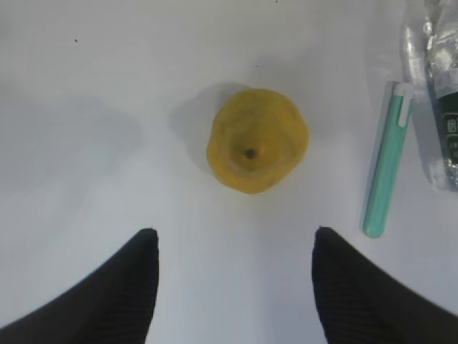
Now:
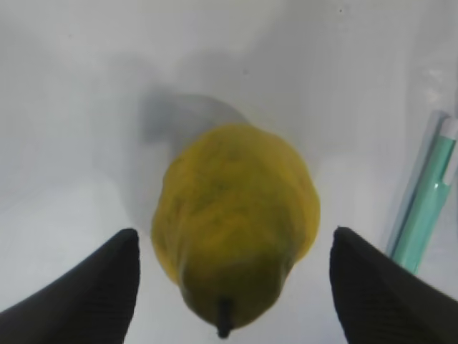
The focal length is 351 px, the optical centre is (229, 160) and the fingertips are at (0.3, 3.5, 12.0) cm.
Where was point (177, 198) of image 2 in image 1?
[221, 122]
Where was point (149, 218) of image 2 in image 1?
[204, 148]
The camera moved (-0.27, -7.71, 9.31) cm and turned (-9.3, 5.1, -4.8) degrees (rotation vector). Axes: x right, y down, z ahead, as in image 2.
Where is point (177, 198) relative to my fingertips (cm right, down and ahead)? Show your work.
Same point in image 1: (221, 122)
Lens distortion: small
With the camera's turn undone = (221, 122) rotated by (9.3, -5.1, 4.8) degrees = (195, 61)
Disparity in y = 61 - 198 = -137 px
Pixels from centre = 61 - 160 = -99 px
Depth = (focal length × move down - pixels from centre × move ahead) / disparity = (351 × (-7.71) - (-99) × 9.31) / (-137) = (-2706.21 - (-921.69)) / (-137) = -1784.52 / (-137) = 13.0 cm
Right of the camera = (x - centre x) × depth / focal length = (177 - 229) × 13.0 / 351 = -1.9 cm
Down from the camera = (y - centre y) × depth / focal length = (198 - 160) × 13.0 / 351 = 1.4 cm
From the fingertips = (right, down, depth) - fingertips = (-1.9, 1.4, 13.0) - (0.3, 3.5, 12.0) = (-2.2, -2.1, 1.0) cm
Between the fingers? no
